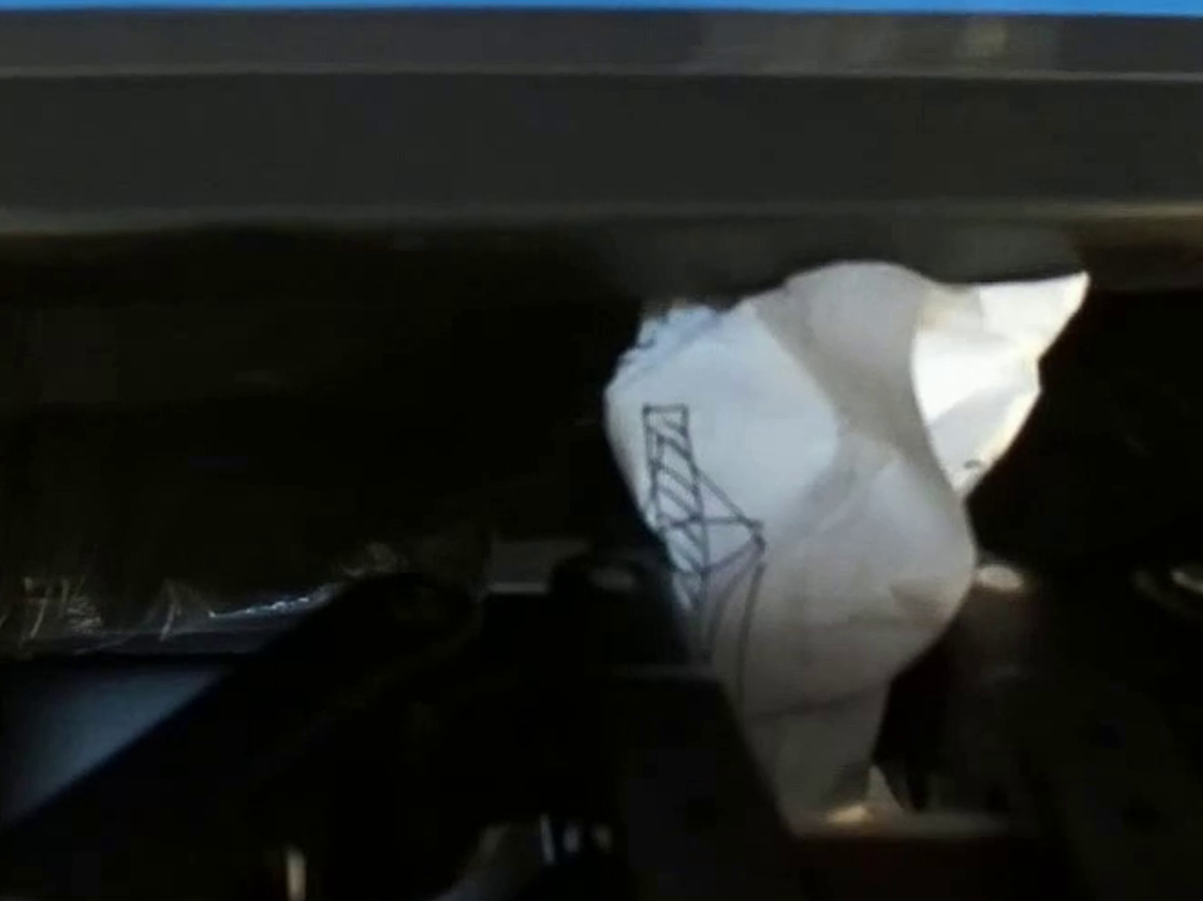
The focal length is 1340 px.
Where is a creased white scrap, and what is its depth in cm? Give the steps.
Pixel: (863, 473)
Edge pixels: (604, 420), (977, 563)
Size in pixels = sqrt((977 - 604)^2 + (563 - 420)^2) = 399 px
True size: about 3.8 cm
Depth = focal length * true size / size in pixels = 1340 * 3.8 / 399 = 12.8 cm
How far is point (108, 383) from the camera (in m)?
0.51
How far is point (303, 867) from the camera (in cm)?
10.0
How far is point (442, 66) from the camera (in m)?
0.13
